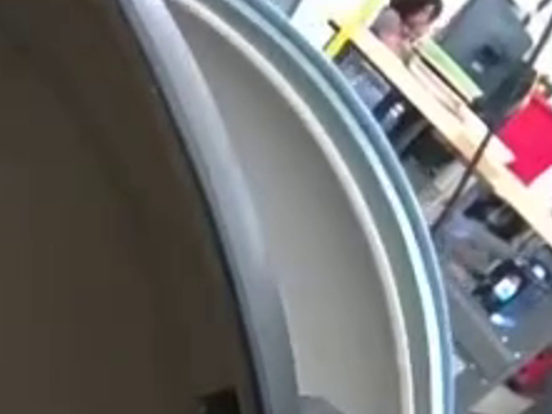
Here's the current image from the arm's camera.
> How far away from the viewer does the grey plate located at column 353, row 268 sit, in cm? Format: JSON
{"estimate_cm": 20.5}
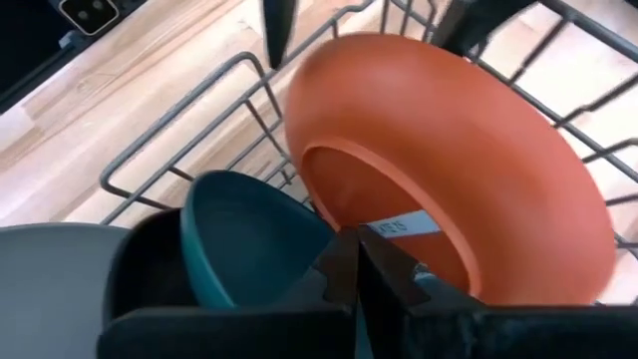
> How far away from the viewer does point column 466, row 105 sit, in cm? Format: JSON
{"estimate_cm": 9.5}
